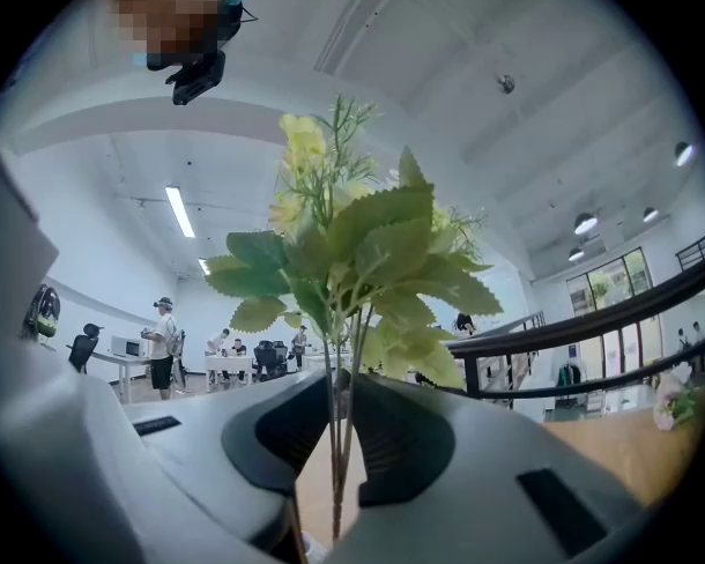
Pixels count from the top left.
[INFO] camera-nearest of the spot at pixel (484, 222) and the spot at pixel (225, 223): The spot at pixel (484, 222).
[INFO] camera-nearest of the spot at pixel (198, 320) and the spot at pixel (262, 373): The spot at pixel (262, 373).
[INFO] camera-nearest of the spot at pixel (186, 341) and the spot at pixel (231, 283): The spot at pixel (231, 283).
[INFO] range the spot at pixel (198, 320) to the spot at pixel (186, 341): 0.70 m.
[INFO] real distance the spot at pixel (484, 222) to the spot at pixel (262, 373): 4.29 m.
